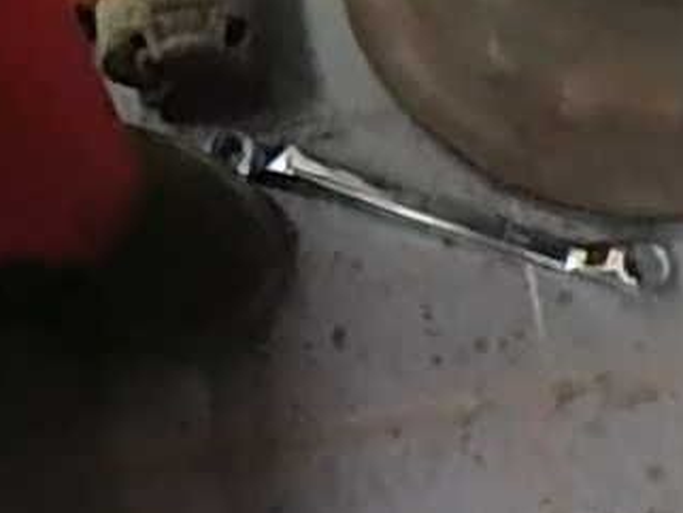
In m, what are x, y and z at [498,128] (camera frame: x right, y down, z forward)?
(0.076, -0.062, 0.733)

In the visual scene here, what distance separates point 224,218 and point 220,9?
0.099m

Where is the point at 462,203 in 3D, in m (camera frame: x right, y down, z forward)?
(0.059, -0.026, 0.736)

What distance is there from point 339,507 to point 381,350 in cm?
7.6

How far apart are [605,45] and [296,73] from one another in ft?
0.544

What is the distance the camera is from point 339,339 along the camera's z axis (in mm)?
718

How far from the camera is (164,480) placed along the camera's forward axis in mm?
703

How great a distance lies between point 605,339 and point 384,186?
0.130m

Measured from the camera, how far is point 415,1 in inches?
28.27

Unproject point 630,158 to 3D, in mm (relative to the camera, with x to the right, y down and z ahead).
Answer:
(138, -47, 715)

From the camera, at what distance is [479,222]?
73.3cm

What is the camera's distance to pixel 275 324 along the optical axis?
72.0 cm

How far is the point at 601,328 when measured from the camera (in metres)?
0.713

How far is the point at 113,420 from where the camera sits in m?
0.713

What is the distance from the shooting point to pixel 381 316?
0.720m

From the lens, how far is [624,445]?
2.276 ft
